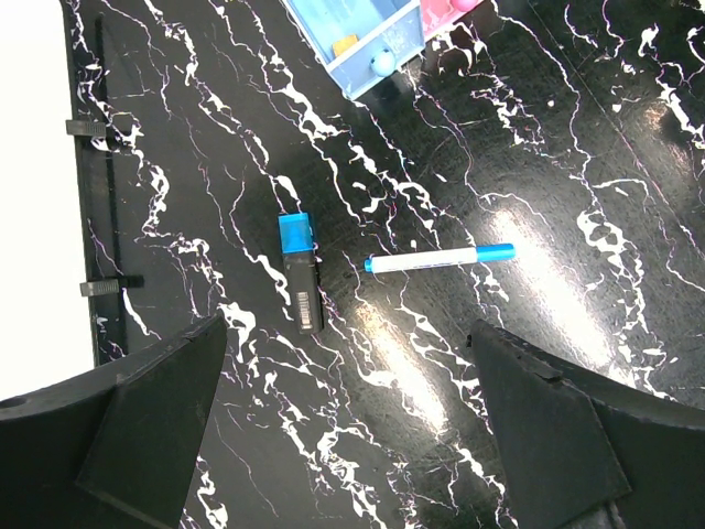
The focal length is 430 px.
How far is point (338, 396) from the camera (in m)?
0.391
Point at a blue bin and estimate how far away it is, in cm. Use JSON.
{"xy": [388, 28], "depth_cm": 28.2}
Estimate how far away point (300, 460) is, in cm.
40.2
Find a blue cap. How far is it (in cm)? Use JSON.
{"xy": [294, 226], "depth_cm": 36.9}
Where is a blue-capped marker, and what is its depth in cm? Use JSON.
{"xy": [483, 254], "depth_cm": 35.3}
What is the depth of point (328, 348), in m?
0.388
